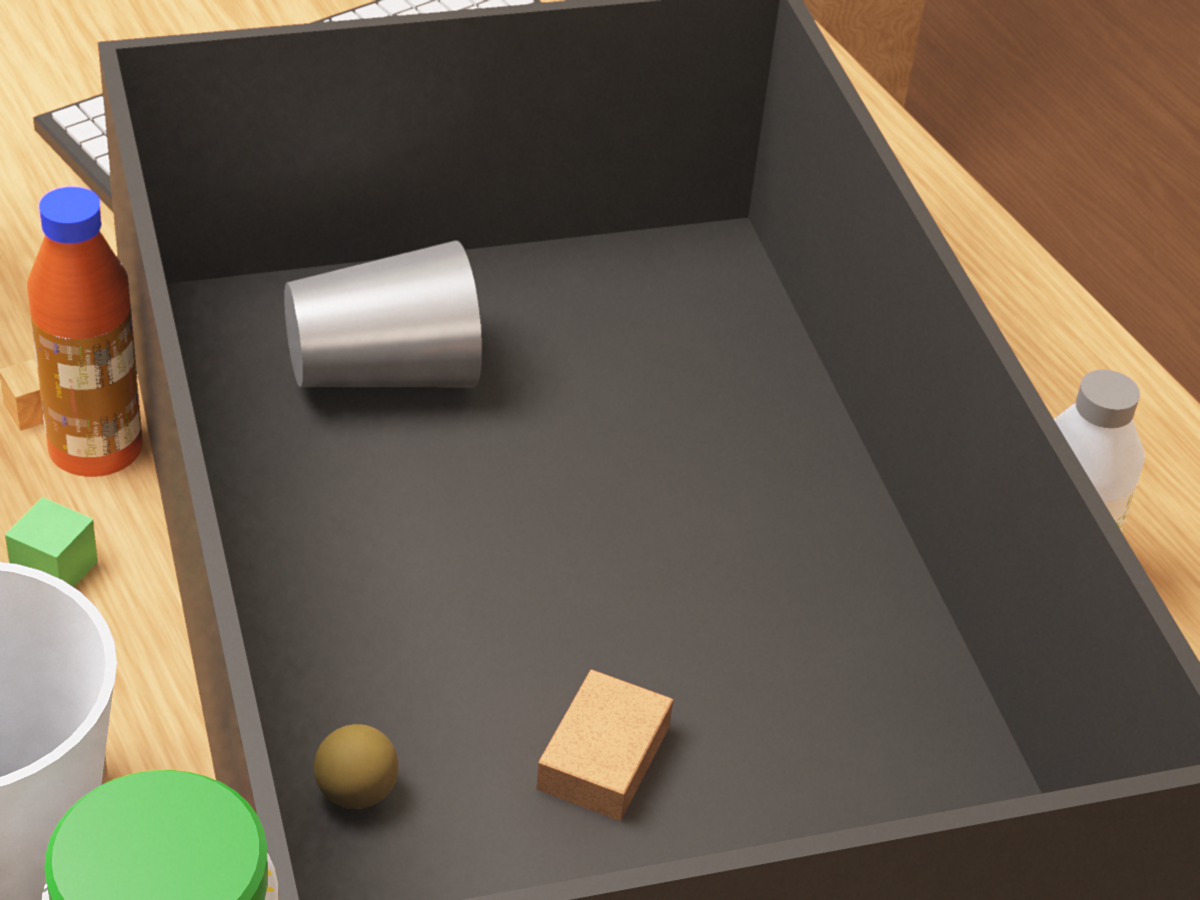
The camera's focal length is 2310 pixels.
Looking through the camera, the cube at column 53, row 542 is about 117 centimeters away.
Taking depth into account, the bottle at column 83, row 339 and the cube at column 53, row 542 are 11 centimeters apart.
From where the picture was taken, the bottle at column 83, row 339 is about 118 centimeters away.
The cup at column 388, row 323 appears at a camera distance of 126 centimeters.
